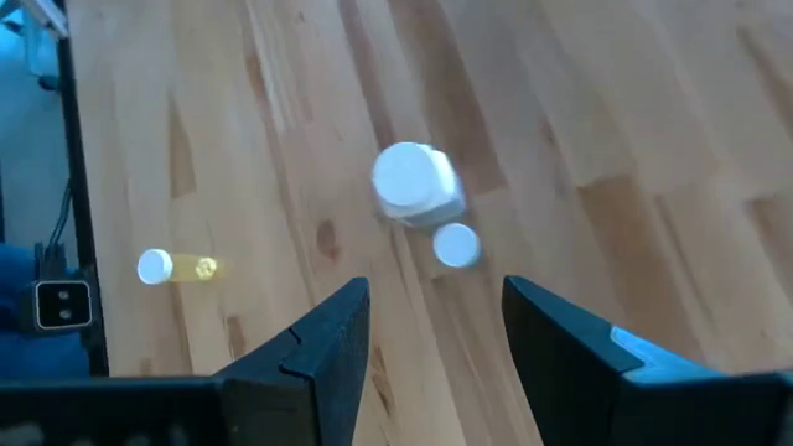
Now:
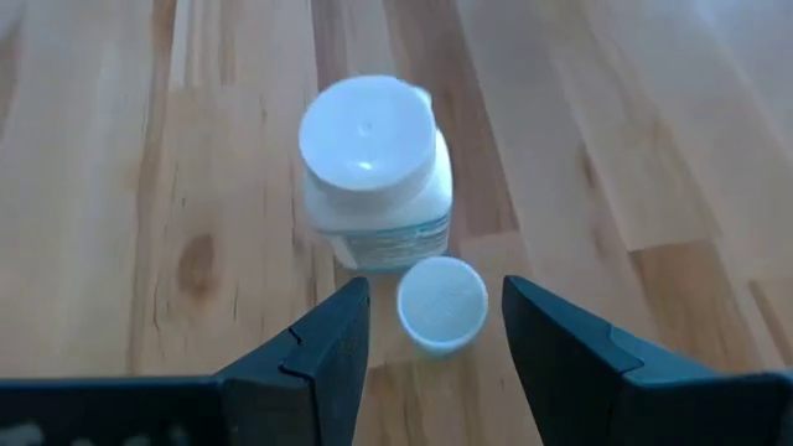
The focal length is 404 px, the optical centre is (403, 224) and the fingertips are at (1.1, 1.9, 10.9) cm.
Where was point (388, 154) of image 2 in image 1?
[415, 187]
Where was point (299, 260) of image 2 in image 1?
[382, 227]
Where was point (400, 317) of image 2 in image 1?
[438, 256]
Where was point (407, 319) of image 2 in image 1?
[441, 257]
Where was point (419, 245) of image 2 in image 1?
[445, 212]
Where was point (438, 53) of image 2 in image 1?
[439, 68]
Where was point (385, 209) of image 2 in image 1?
[420, 207]
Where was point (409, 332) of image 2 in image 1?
[444, 263]
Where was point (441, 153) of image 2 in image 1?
[444, 170]
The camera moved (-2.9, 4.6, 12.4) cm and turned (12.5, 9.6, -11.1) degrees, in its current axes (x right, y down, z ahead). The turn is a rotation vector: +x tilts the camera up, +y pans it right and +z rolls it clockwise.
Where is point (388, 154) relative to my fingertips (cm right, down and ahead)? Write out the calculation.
Match in image 1: (415, 187)
Lens distortion: small
Corrected for the turn = (415, 187) rotated by (-12.5, -9.6, 11.1) degrees = (345, 272)
Shift in y = 272 - 154 = 118 px
Pixels from centre = 272 - 224 = 48 px
Depth = (focal length · move down - pixels from centre · move ahead) / shift = (404 · 4.6 - 48 · 12.4) / 118 = (1858.4 - 595.2) / 118 = 1263.2 / 118 = 10.7 cm
Right of the camera = (x - centre x) · depth / focal length = (388 - 403) · 10.7 / 404 = -0.4 cm
Down from the camera = (y - centre y) · depth / focal length = (154 - 224) · 10.7 / 404 = -1.9 cm
From the fingertips = (right, down, depth) - fingertips = (-0.4, -1.9, 10.7) - (1.1, 1.9, 10.9) = (-1.5, -3.8, -0.2) cm
Would closing now pinch that exact spot? no
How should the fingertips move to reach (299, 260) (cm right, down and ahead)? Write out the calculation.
Match in image 1: (382, 227)
Lens distortion: small
Corrected for the turn = (382, 227) rotated by (-12.5, -9.6, 11.1) degrees = (303, 306)
Shift in y = 306 - 260 = 46 px
Pixels from centre = 306 - 224 = 82 px
Depth = (focal length · move down - pixels from centre · move ahead) / shift = (404 · 4.6 - 82 · 12.4) / 46 = (1858.4 - 1016.8) / 46 = 841.6 / 46 = 18.3 cm
Right of the camera = (x - centre x) · depth / focal length = (299 - 403) · 18.3 / 404 = -4.7 cm
Down from the camera = (y - centre y) · depth / focal length = (260 - 224) · 18.3 / 404 = 1.6 cm
From the fingertips = (right, down, depth) - fingertips = (-4.7, 1.6, 18.3) - (1.1, 1.9, 10.9) = (-5.8, -0.3, 7.4) cm
Would closing now pinch that exact spot? no
